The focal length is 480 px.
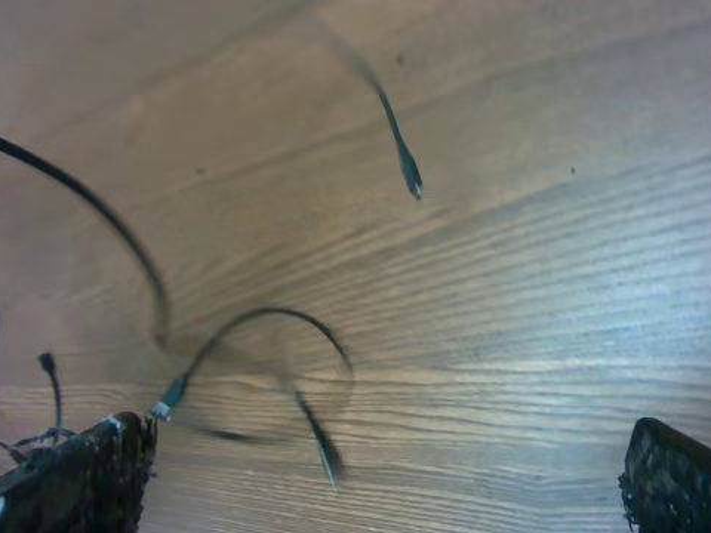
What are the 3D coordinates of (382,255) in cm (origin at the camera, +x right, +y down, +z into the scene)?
(2.3, -0.9, 39.5)

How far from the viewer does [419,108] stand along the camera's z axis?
40.0cm

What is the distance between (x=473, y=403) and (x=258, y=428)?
205 mm

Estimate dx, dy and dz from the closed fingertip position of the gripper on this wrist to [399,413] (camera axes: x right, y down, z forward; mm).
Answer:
(26, 77, 269)

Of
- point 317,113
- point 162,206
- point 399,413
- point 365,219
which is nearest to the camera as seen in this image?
point 399,413

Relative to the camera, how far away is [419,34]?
41.3cm

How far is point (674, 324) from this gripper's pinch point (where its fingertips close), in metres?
0.253

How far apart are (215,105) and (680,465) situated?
1.862 ft

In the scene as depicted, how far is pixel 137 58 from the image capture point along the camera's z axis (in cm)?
60.0

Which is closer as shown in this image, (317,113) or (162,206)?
(317,113)

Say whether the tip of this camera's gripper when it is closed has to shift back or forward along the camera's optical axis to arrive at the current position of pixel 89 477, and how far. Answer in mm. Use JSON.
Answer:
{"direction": "back", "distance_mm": 18}

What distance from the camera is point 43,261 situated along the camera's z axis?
71.1 cm

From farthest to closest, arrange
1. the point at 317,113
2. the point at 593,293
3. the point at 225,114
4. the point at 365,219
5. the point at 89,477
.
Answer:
the point at 225,114, the point at 317,113, the point at 365,219, the point at 593,293, the point at 89,477

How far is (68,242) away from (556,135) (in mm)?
639

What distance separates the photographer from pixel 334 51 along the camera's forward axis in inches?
18.39

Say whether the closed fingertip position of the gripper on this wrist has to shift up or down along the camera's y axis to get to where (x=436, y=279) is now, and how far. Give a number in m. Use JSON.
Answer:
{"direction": "up", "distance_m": 0.025}

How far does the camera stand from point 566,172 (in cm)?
32.2

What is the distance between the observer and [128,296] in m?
0.584

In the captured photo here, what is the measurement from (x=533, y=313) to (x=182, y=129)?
46.0cm

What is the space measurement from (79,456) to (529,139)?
0.337m

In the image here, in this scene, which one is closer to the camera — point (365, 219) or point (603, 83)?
point (603, 83)

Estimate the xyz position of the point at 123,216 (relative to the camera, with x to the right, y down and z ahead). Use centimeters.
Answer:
(-28.5, -6.1, 61.9)

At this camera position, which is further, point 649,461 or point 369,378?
point 369,378

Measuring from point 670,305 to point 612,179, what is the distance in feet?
0.292

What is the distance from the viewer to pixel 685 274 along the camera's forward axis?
0.271 meters

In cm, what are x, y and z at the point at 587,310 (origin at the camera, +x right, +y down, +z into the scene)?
(15.1, 2.8, 30.0)

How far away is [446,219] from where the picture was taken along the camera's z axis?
368 millimetres
